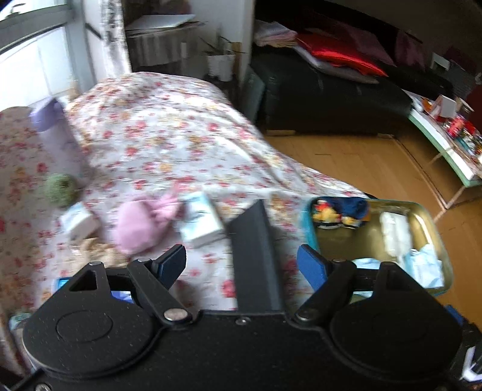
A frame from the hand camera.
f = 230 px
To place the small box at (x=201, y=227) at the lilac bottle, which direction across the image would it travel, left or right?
Left.

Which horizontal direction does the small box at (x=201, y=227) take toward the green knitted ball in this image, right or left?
Left.

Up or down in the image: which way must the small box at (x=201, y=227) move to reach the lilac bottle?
Up.

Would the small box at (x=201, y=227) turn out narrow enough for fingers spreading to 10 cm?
Yep.

